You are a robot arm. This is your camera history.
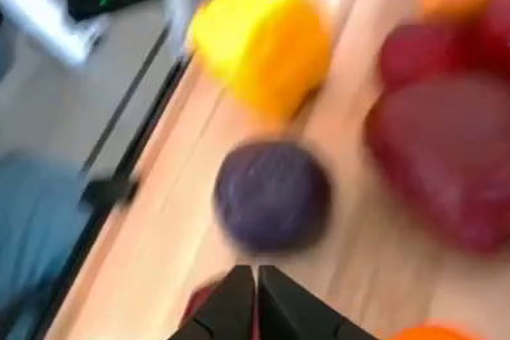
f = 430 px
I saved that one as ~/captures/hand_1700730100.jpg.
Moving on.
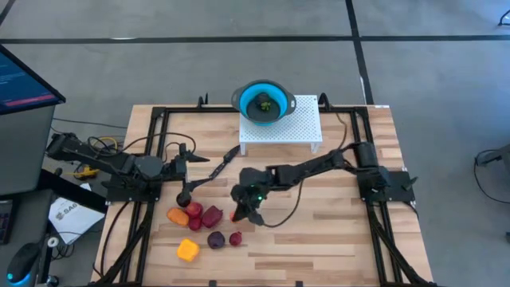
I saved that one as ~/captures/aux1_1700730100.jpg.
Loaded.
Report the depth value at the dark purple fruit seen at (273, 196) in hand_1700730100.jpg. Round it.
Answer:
Approx. 19 cm
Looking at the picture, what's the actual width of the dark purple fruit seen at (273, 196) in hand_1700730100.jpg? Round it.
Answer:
Approx. 6 cm
